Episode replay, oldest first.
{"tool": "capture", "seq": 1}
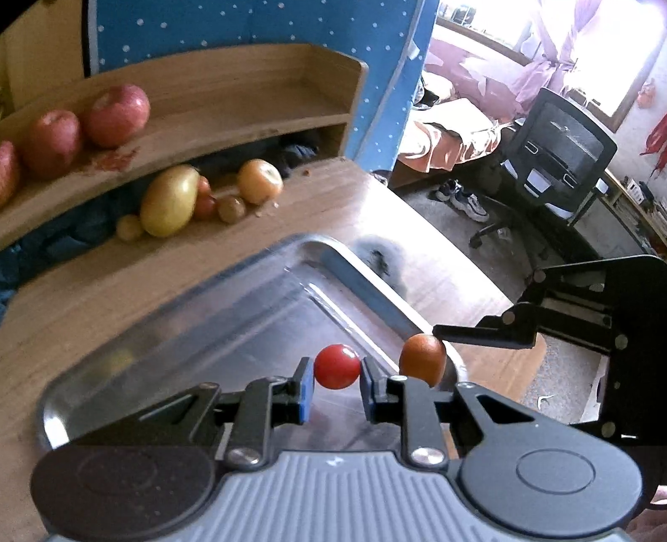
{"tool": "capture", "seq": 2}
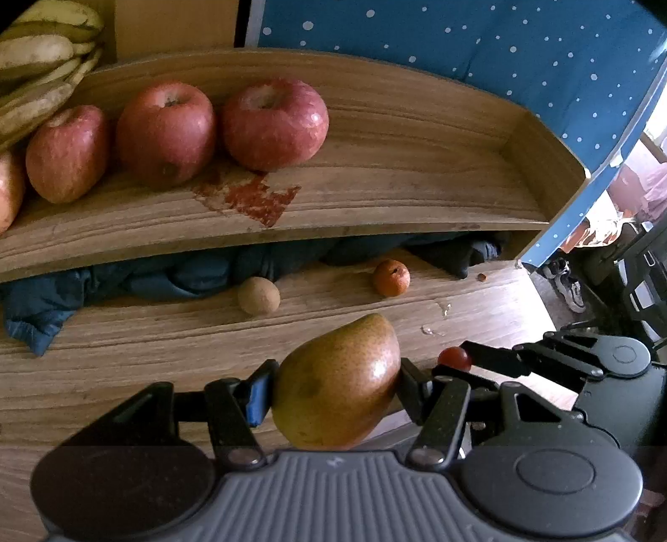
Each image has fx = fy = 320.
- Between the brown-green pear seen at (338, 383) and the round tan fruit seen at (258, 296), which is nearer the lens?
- The brown-green pear.
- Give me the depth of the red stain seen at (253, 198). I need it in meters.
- 0.184 meters.
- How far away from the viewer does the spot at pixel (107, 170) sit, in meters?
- 0.167 meters.
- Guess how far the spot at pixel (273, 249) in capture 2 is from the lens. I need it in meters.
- 0.203 meters.
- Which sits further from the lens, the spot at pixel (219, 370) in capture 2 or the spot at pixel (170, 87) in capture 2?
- The spot at pixel (219, 370) in capture 2.
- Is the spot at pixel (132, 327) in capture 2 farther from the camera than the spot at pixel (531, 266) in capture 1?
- No.
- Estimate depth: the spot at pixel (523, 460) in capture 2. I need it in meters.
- 0.050 meters.
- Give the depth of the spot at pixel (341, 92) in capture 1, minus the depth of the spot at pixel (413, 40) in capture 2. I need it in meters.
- 0.150 meters.
